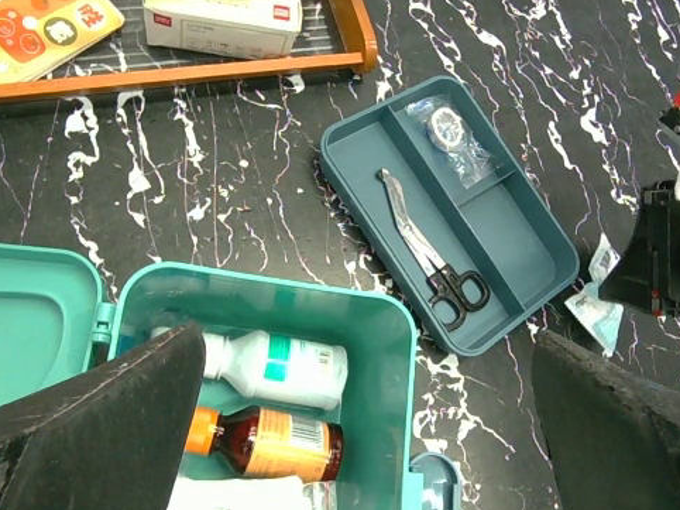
<question>Which side should I shove the white box at x=193, y=13 from, left or right, so it slides out of the frame across the more distant side edge?</question>
<answer>left</answer>
<question>Turning the image 90 degrees counterclockwise, in which half would the orange booklet at x=21, y=14 land, top or bottom?</question>
<answer>bottom</answer>
<question>Should a centred tool travel towards or away from the right side of the frame to grab the orange cap at x=203, y=444?</question>
<answer>away from</answer>
<question>Is the orange cap at x=203, y=444 closest to the right or left edge of the photo?</question>
<answer>left</answer>
<question>If the orange booklet at x=21, y=14 were nudged toward the picture's centre line, which way would it travel, right or left?</question>
<answer>right</answer>
<question>Would shoving the white box at x=193, y=13 leftward bring it closer to the middle of the picture?</question>
<answer>no</answer>
